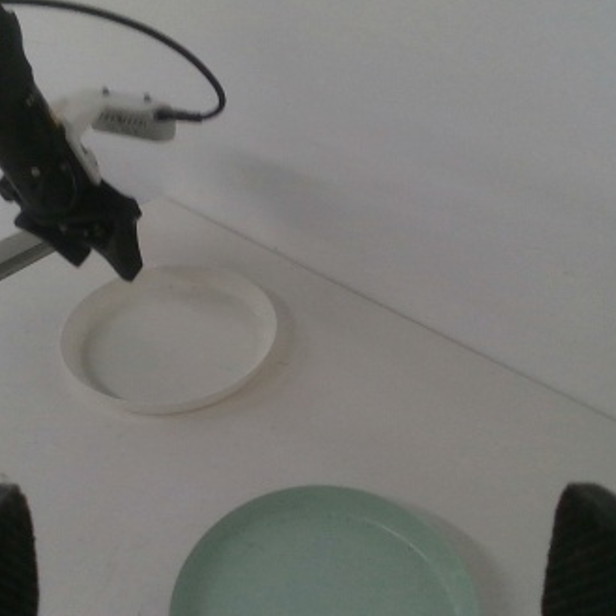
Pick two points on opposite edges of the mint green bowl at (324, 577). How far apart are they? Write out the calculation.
True size ≈ 18.1 cm
Opposite edges: (180, 573), (467, 573)
Size in the image = 467 - 180 = 287 px
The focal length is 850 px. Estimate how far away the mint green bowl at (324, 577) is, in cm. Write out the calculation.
Depth = focal length · true size / size in the image = 850 · 18.1 / 287 = 53.6 cm
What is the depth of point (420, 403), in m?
0.660
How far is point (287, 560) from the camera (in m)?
0.558
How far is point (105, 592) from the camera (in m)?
0.550
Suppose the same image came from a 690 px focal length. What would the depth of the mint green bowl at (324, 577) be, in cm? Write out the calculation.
Depth = focal length · true size / size in the image = 690 · 18.1 / 287 = 43.5 cm
